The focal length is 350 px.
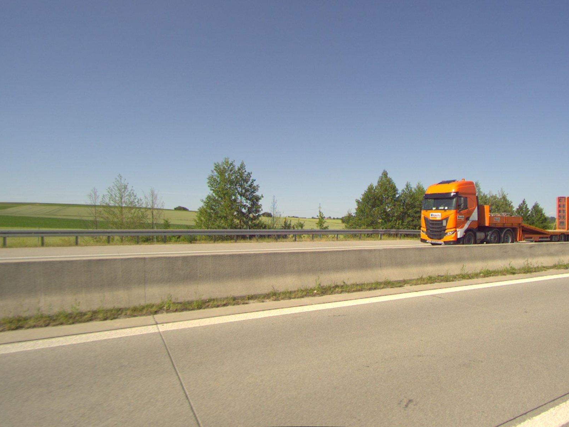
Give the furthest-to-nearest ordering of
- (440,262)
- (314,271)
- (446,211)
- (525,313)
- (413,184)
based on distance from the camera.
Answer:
(413,184) > (446,211) > (440,262) > (314,271) > (525,313)

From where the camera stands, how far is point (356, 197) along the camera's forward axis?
33.9m

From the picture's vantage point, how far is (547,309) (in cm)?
554

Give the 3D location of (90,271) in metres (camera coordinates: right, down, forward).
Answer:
(-2.90, 0.84, 5.48)

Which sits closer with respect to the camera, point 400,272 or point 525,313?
point 525,313

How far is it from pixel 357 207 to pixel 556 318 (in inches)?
1041

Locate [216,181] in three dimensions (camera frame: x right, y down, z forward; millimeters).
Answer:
(-4727, -2165, 25147)

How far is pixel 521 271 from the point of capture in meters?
9.55

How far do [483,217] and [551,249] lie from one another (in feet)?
28.9

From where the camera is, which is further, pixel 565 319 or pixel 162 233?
pixel 162 233

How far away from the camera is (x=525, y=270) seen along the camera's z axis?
9.84m

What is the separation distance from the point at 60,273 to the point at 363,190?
98.9ft

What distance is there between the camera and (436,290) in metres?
7.05

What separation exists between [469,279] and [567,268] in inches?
182

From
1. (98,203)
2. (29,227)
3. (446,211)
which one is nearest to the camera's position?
(29,227)

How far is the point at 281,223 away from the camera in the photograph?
27.9 meters

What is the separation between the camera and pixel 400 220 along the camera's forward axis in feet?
103

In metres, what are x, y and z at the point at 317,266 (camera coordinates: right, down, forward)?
(0.70, 1.06, 7.24)

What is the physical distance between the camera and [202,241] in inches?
771

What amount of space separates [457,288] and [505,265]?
3809mm

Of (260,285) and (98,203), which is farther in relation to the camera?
(98,203)

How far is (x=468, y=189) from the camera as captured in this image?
19.5 meters

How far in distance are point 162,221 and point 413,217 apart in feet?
71.0
